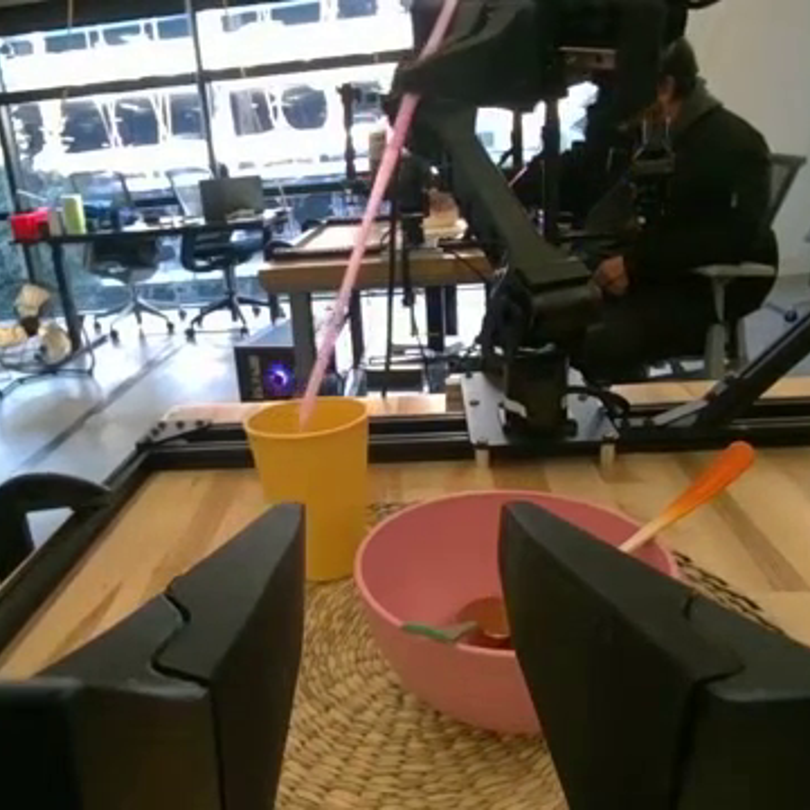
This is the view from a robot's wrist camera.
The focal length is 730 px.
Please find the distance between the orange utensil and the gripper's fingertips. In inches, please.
12.1
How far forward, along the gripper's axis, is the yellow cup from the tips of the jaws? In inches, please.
12.2
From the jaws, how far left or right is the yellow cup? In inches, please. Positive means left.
+1.2
